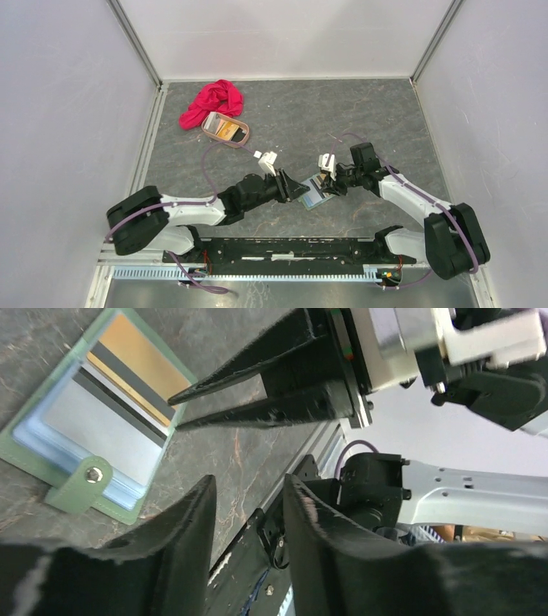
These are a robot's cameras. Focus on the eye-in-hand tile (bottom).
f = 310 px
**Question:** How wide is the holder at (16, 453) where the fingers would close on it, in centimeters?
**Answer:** 9.8 centimeters

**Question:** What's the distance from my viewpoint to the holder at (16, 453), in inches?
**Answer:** 7.2 inches

